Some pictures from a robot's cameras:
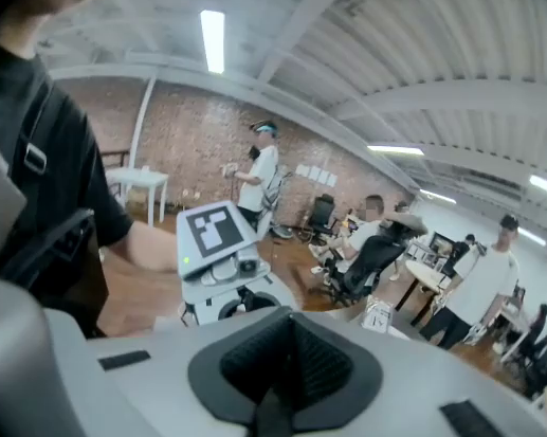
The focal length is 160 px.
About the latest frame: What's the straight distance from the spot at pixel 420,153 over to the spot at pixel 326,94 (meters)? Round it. 2.0 m
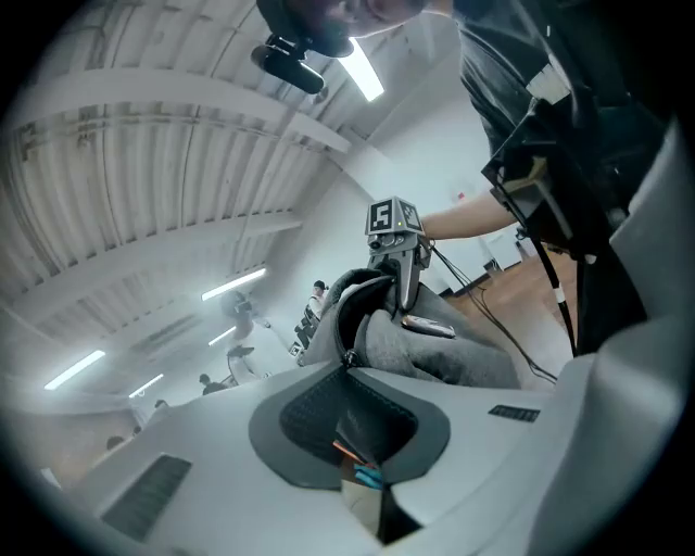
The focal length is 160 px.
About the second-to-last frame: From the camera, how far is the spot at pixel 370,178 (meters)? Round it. Its depth is about 4.1 m.
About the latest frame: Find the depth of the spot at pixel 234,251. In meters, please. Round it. That's 2.7 m.
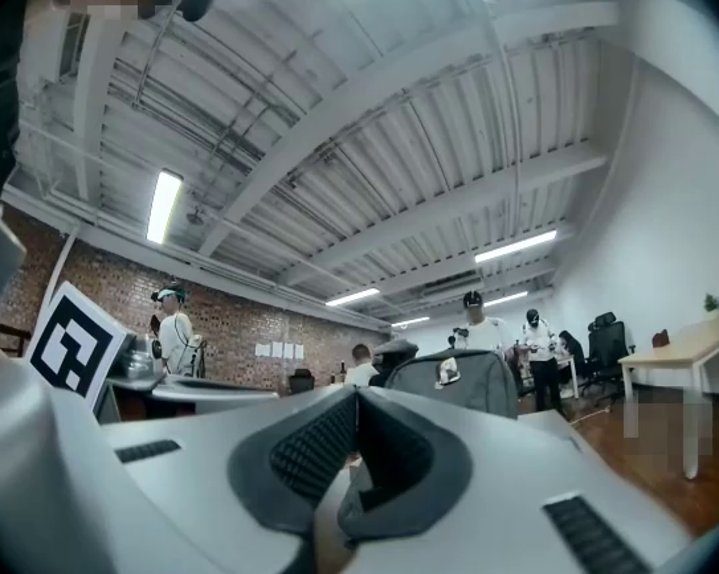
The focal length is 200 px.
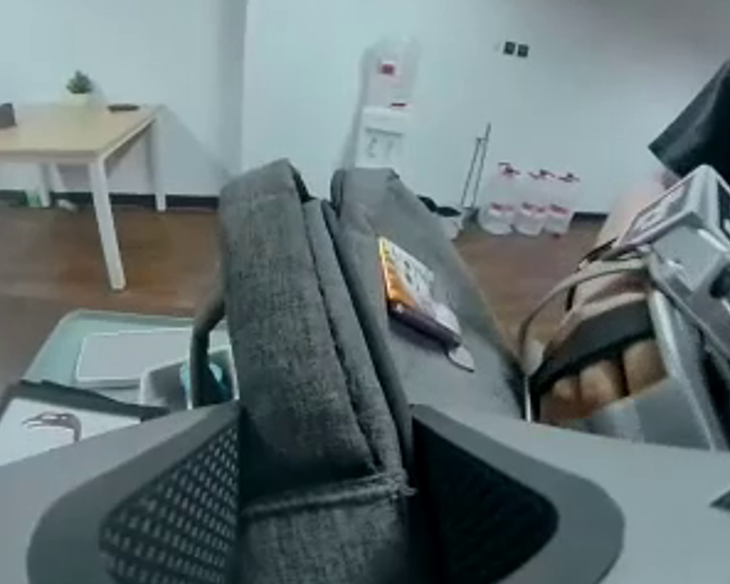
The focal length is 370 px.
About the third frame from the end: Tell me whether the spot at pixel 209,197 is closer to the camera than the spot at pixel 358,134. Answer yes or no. yes
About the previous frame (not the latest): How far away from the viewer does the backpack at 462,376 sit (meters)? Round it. Maybe 0.3 m.
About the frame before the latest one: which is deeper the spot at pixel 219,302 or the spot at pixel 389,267 That's the spot at pixel 389,267.
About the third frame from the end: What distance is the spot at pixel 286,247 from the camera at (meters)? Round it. Depth: 3.6 m.
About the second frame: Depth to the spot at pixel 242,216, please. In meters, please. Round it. I'd say 2.2 m.
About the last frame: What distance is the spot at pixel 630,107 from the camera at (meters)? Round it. I'd say 2.7 m.
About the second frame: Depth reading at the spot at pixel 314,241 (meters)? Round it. It's about 3.2 m away.
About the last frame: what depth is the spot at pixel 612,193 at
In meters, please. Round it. It's about 3.2 m away.
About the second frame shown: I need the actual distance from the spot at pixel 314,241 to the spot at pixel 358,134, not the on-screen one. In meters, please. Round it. I get 2.0 m.
